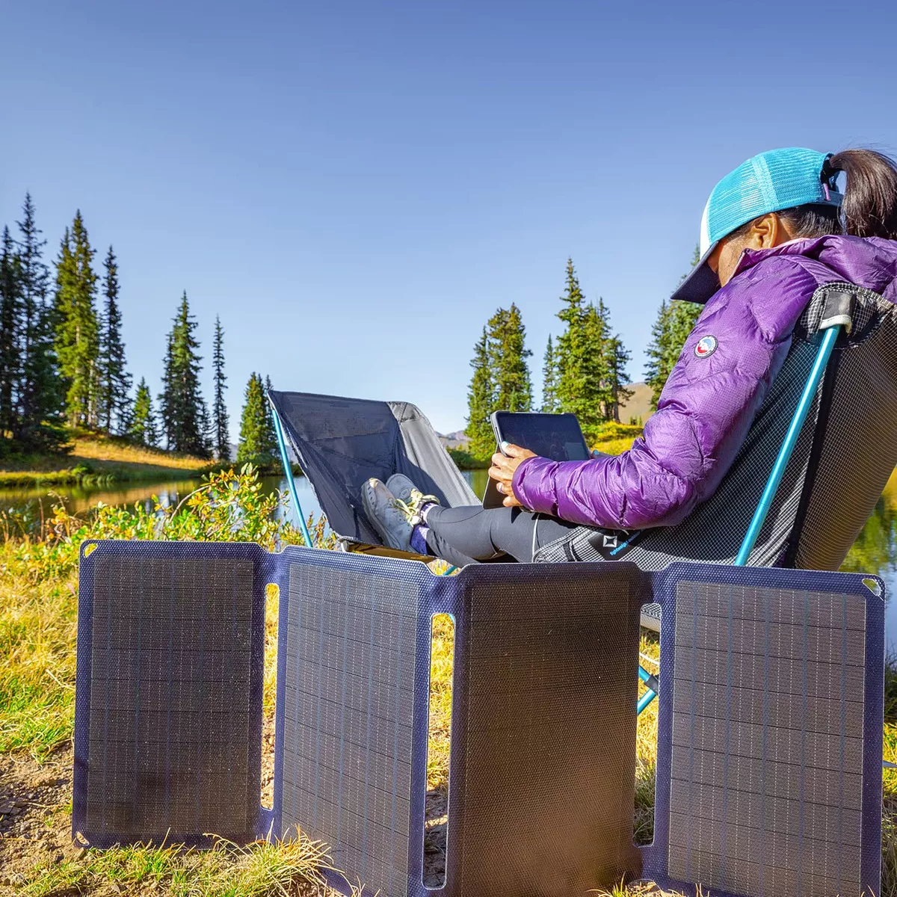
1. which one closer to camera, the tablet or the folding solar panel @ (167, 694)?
folding solar panel
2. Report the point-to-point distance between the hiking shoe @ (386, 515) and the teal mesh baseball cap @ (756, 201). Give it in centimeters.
90.6
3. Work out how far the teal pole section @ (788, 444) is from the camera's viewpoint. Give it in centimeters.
100.7
